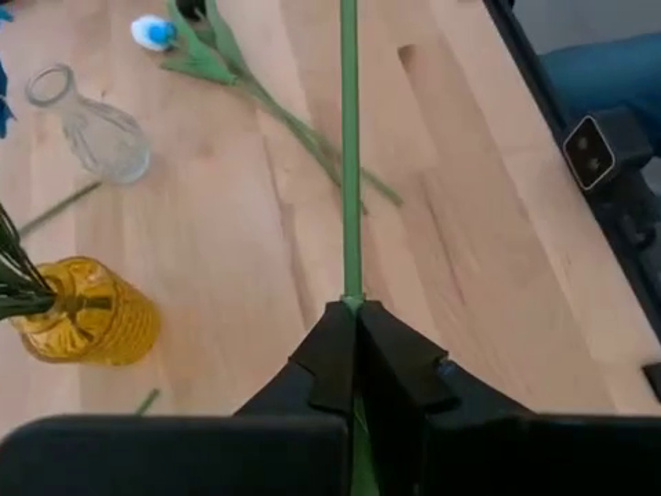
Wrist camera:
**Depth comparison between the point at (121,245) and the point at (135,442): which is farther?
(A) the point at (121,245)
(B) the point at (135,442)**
A

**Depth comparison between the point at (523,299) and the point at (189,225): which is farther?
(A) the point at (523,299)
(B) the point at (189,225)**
B

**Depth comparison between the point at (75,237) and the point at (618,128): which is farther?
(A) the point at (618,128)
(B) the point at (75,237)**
B

